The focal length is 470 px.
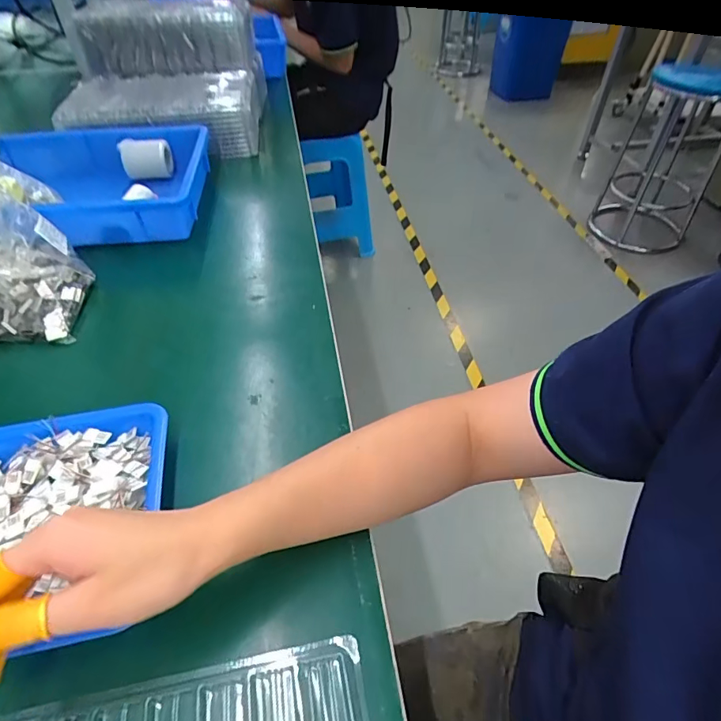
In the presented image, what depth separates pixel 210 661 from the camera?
28.4 cm

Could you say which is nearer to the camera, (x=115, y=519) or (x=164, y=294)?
(x=115, y=519)

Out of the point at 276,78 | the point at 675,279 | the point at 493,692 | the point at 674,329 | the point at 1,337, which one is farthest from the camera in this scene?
the point at 675,279

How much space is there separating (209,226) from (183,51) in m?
0.39

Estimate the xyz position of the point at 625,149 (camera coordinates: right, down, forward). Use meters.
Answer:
(1.115, -0.889, 1.960)

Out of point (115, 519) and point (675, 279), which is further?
point (675, 279)

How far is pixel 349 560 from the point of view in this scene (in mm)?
321

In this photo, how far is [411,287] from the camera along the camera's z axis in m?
1.74

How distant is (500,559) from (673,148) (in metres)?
1.78

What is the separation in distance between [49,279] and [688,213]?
213.1 cm

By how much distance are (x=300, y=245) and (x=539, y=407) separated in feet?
1.35

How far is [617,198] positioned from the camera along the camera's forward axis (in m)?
2.00

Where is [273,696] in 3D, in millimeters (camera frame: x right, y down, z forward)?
(-50, 192, 267)

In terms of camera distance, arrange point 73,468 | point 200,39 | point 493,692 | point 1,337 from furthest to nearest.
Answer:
point 200,39
point 1,337
point 493,692
point 73,468

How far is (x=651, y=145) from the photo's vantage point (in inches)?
79.63

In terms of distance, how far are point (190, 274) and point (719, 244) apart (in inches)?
81.83

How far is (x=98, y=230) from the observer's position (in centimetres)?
57.5

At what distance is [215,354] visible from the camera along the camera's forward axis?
464 mm

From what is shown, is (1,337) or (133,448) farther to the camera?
(1,337)

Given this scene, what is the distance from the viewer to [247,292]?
1.825 feet

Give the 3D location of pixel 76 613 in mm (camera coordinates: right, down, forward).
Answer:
(-137, 122, 224)

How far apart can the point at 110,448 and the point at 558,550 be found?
1.03 m

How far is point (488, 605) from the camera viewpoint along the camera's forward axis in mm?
1085
